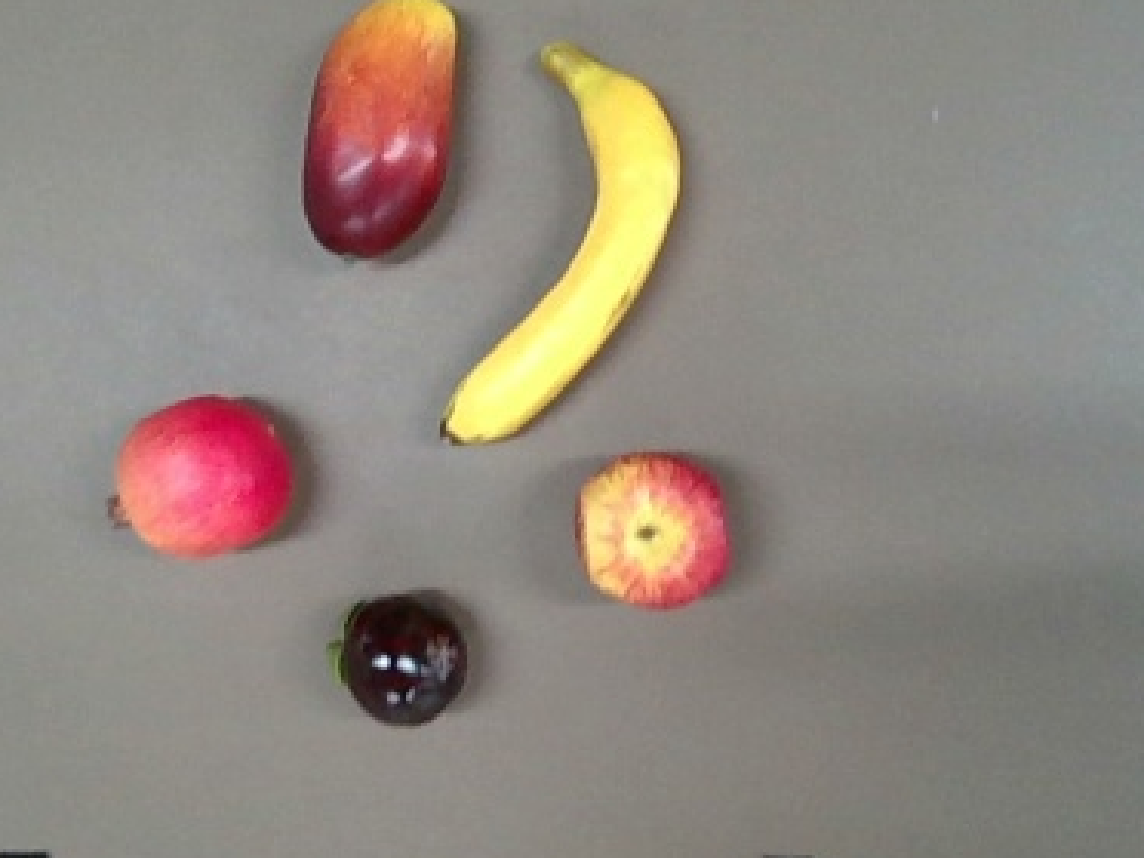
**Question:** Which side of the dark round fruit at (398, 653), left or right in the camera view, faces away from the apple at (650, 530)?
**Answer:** Left.

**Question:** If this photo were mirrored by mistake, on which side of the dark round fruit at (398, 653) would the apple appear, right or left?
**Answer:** Left.

